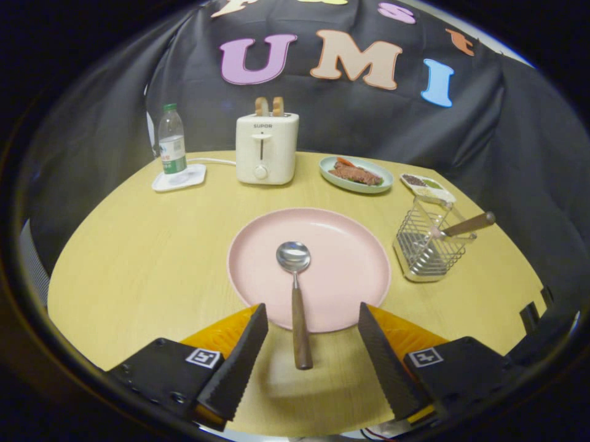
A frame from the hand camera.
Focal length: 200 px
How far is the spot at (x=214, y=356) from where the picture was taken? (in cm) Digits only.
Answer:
6
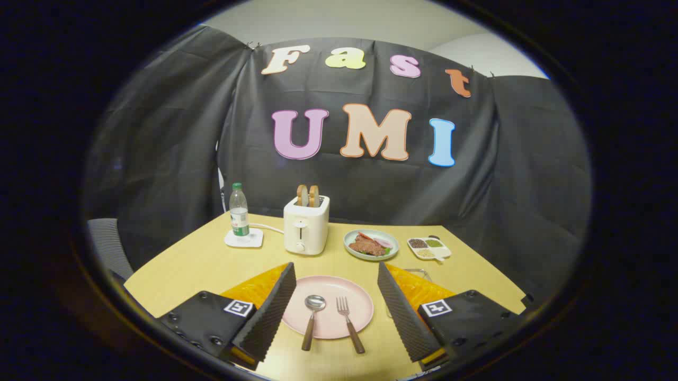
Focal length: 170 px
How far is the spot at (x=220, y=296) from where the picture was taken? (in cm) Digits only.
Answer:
6
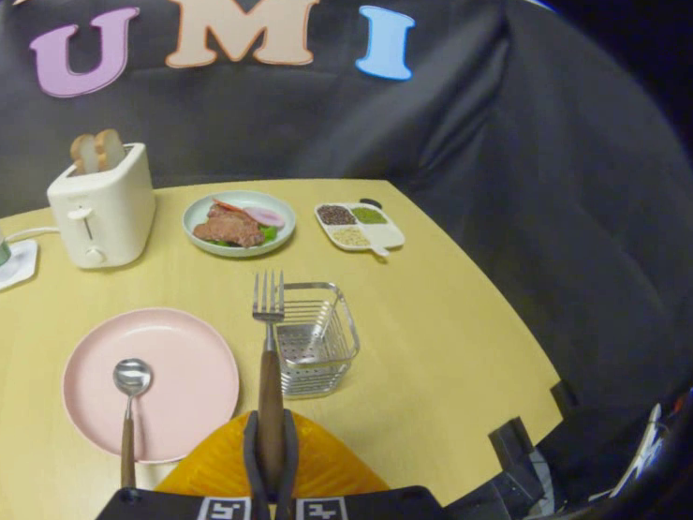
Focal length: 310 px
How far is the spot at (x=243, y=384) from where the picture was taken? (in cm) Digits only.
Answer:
30
